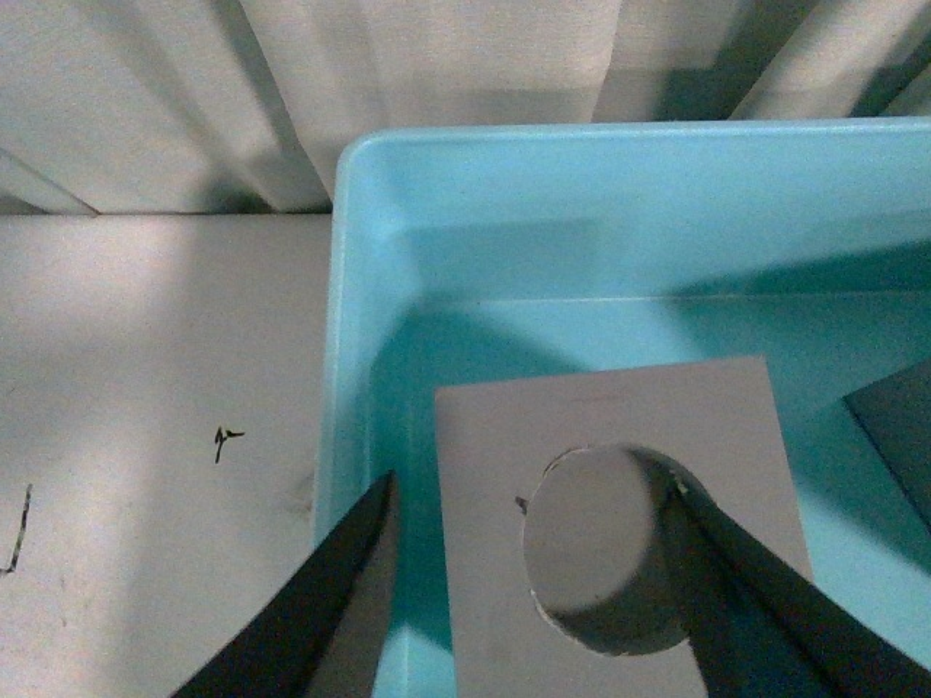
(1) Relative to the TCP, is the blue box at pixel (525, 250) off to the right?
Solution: yes
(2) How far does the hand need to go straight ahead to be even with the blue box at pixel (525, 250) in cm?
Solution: 13.8 cm
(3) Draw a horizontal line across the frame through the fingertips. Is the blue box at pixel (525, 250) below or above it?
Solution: above
